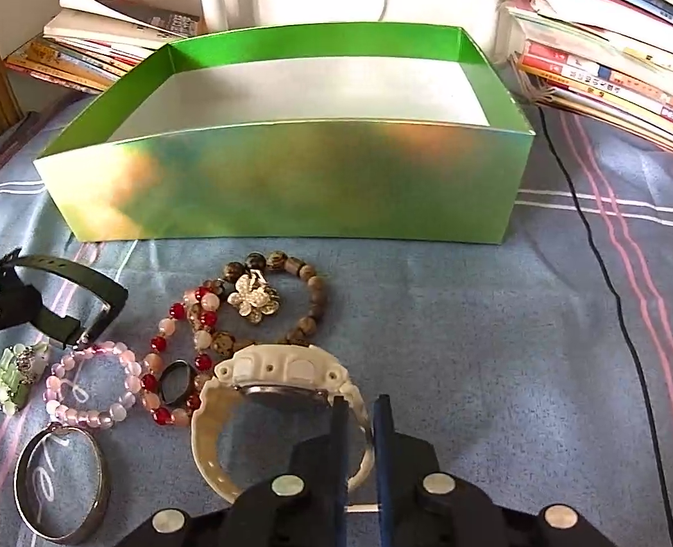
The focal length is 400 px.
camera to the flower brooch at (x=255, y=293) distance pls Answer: 177 millimetres.
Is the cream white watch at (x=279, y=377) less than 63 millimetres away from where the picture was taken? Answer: Nope.
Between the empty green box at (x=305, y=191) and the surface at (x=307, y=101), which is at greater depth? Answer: The surface at (x=307, y=101).
